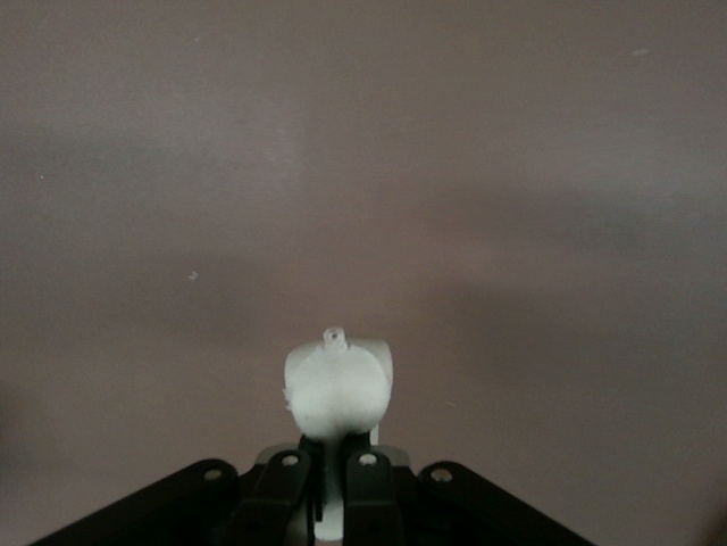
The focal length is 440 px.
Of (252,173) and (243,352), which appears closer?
(252,173)

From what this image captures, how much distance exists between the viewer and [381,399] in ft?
0.445

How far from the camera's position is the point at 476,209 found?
0.275 meters

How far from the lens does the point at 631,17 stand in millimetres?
246

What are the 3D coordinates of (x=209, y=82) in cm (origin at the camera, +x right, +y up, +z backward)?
(-9.7, 12.0, -27.0)

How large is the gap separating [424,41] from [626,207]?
0.519 feet

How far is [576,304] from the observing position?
284 mm

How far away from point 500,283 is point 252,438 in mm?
209

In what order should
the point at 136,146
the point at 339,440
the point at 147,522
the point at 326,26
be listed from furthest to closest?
the point at 136,146 > the point at 326,26 > the point at 339,440 > the point at 147,522

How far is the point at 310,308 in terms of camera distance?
29.8 cm

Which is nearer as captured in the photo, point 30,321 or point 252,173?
point 252,173

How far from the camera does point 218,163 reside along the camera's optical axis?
28.0cm

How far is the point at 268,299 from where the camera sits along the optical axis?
0.298 meters

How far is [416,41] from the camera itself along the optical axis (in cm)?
25.6

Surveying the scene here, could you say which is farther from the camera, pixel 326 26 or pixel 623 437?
pixel 623 437

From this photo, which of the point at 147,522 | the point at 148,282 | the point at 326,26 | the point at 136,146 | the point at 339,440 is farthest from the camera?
the point at 148,282

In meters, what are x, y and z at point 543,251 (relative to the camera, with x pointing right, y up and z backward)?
(0.112, 0.016, -0.278)

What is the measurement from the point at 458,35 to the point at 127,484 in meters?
0.394

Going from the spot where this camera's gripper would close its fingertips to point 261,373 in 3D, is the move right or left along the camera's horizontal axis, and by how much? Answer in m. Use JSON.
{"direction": "left", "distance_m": 0.064}

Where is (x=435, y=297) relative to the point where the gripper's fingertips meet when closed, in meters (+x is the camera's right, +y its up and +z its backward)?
(0.055, 0.049, -0.125)

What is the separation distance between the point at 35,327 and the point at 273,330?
0.176m

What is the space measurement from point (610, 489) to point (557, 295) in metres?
0.152

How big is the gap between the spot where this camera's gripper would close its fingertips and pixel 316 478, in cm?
3.9

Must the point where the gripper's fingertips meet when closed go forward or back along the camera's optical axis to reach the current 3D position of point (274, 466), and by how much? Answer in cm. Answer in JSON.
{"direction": "back", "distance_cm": 4.9}

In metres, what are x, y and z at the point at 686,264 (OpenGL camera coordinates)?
(0.200, 0.008, -0.273)

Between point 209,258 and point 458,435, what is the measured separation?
0.211 metres

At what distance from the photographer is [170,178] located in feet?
0.933
